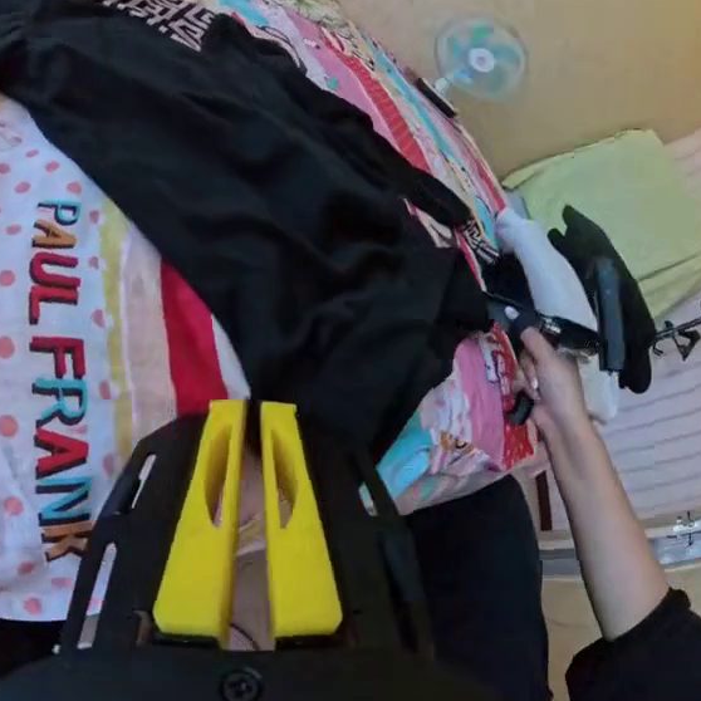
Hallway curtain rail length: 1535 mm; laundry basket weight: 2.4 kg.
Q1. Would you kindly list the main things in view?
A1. In view are a black garment, a colourful printed cloth with lettering, a fan, a light green cloth, some white and black fabric, a person's arm and hand, and grippers with black and yellow parts.

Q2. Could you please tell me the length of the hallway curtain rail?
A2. The hallway curtain rail is 1535 mm long.

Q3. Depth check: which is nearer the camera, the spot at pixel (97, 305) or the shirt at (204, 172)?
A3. spot at pixel (97, 305)

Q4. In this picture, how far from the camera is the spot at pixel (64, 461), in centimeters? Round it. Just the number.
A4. 10

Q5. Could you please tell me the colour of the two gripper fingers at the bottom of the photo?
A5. Yellow

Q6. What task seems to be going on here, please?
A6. Handling or folding laundry

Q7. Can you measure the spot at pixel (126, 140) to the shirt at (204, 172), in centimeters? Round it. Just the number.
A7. 5

